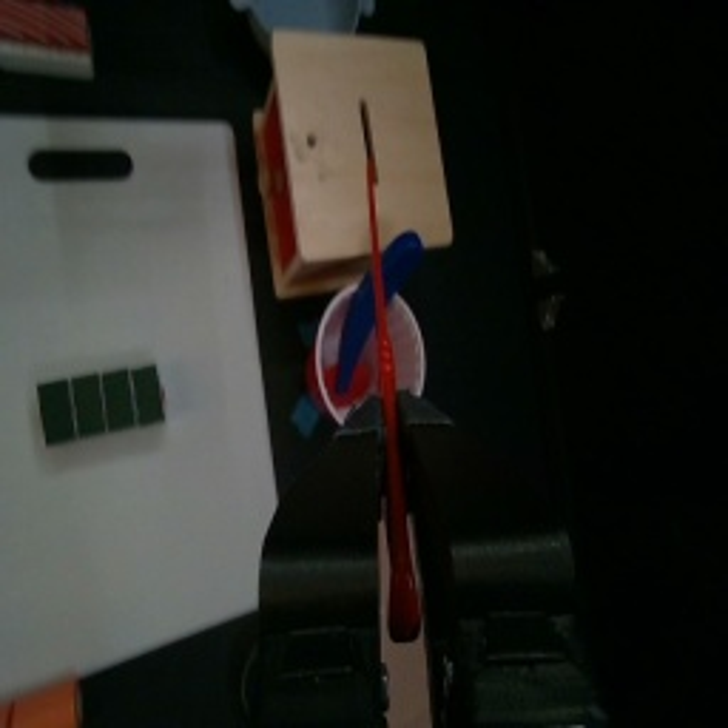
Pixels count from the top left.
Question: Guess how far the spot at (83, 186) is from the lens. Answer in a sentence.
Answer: From the viewpoint of this photo, the spot at (83, 186) is 40.6 centimeters away.

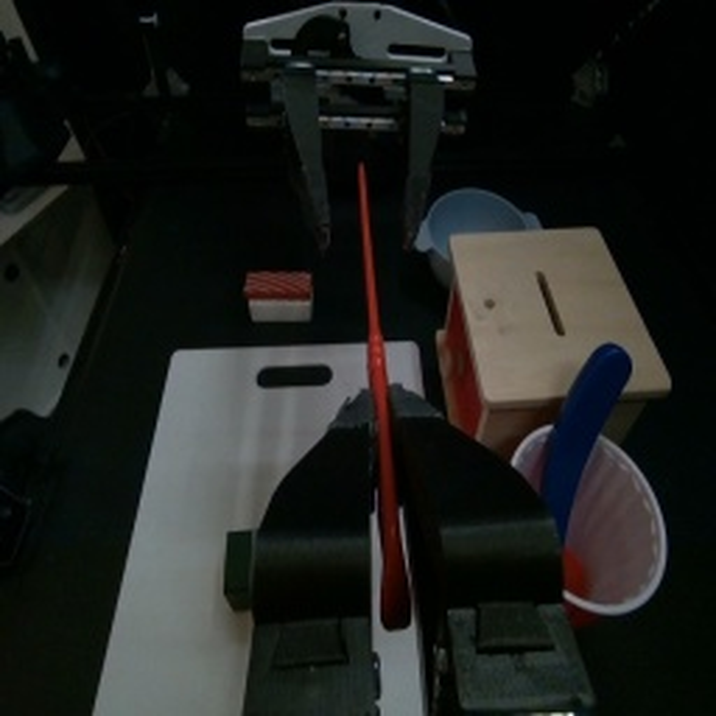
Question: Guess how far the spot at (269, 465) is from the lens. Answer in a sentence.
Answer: From the viewpoint of this photo, the spot at (269, 465) is 41.1 centimeters away.

